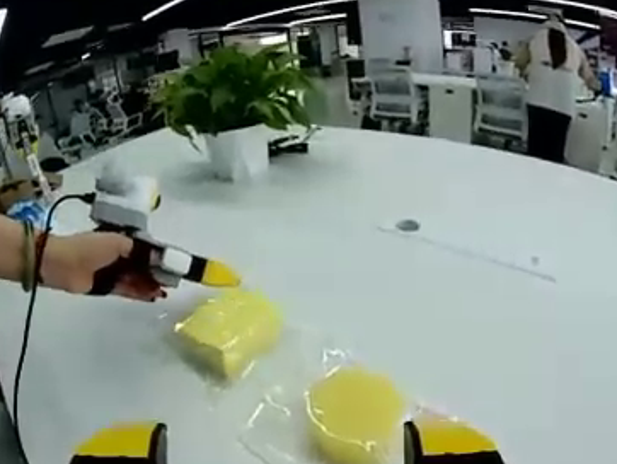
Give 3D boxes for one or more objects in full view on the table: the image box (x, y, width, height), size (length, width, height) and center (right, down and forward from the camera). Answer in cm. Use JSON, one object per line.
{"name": "yellow sponge block", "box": [177, 290, 106, 90], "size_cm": [9.0, 7.5, 4.1], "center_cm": [-7.7, 10.8, 35.2]}

